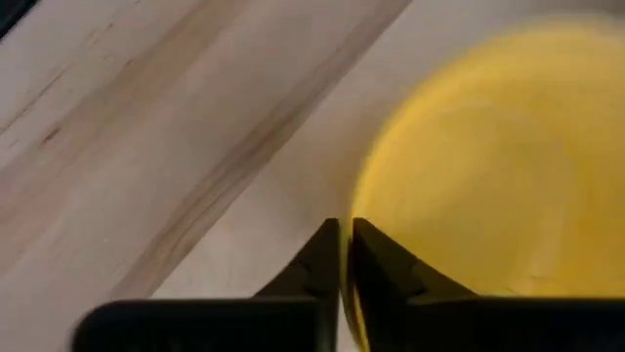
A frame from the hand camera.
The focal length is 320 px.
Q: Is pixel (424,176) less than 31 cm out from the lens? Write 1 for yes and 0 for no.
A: 1
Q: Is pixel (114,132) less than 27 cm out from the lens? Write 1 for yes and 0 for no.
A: 1
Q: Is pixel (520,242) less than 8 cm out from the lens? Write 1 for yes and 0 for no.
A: 0
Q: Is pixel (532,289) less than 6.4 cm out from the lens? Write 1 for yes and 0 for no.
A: 0
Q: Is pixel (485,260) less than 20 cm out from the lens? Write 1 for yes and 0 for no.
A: 1
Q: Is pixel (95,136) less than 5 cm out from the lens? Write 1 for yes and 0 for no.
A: 0
